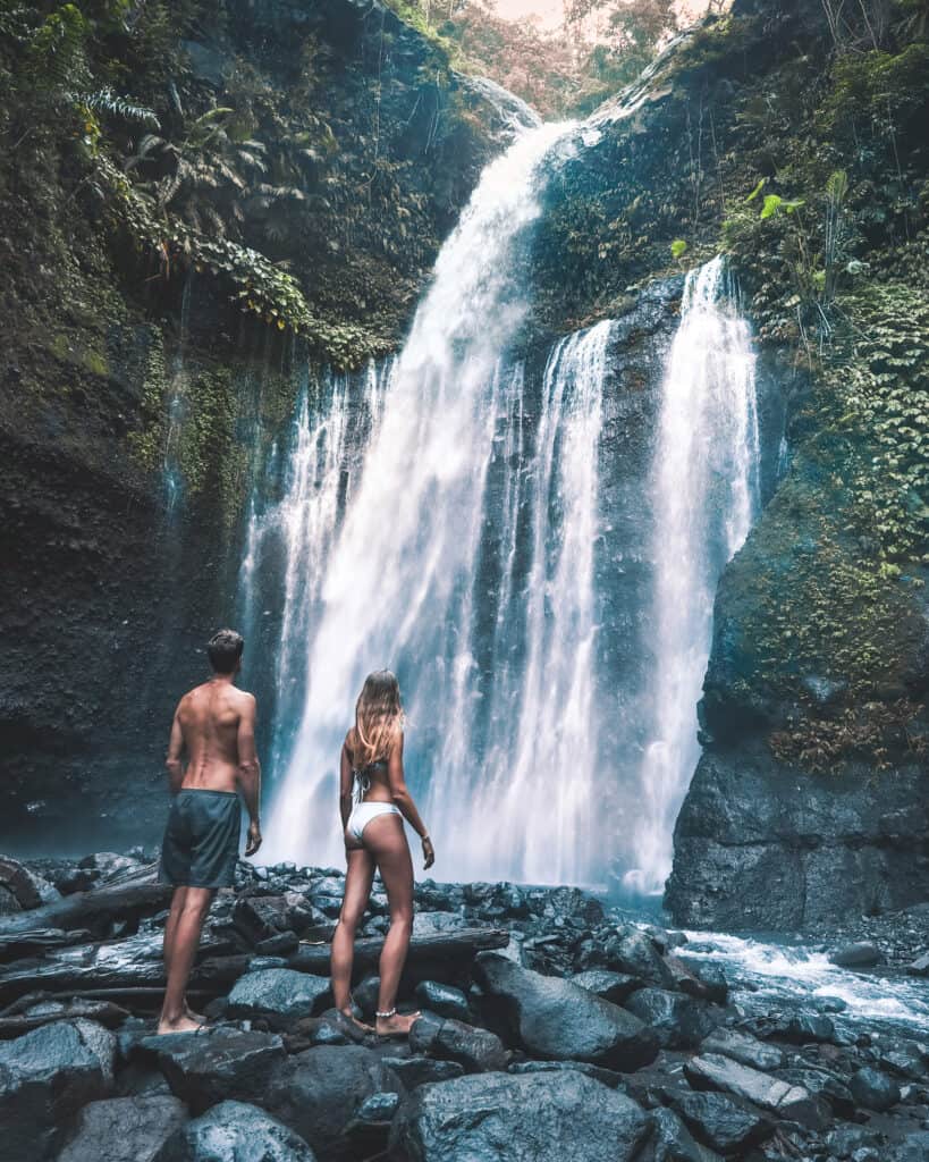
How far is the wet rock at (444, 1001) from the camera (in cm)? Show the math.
Edges: (415, 992), (471, 1008)
Real size: about 33.9 cm
Apparent size = sqrt((471 - 415)^2 + (1008 - 992)^2) = 58 px
Focal length: about 700 px
Depth = focal length * real size / apparent size = 700 * 33.9 / 58 = 409.1 cm
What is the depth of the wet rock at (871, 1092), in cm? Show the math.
Edges: (849, 1088), (899, 1088)
Real size: about 25.6 cm
Apparent size = 899 - 849 = 50 px
Depth = focal length * real size / apparent size = 700 * 25.6 / 50 = 358.4 cm
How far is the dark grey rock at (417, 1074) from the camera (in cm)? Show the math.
Edges: (381, 1059), (465, 1073)
Real size: about 38.8 cm
Apparent size = sqrt((465 - 381)^2 + (1073 - 1059)^2) = 85 px
Depth = focal length * real size / apparent size = 700 * 38.8 / 85 = 319.5 cm
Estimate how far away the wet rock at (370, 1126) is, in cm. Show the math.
Edges: (382, 1091), (359, 1161)
Real size: about 29.1 cm
Apparent size = sqrt((382 - 359)^2 + (1161 - 1091)^2) = 74 px
Depth = focal length * real size / apparent size = 700 * 29.1 / 74 = 275.3 cm
